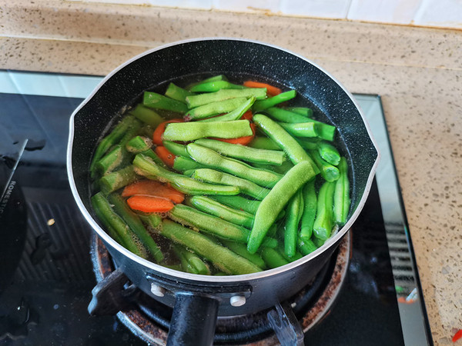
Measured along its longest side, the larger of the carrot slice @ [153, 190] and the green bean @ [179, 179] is the green bean.
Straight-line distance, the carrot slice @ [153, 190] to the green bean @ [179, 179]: 18 millimeters.
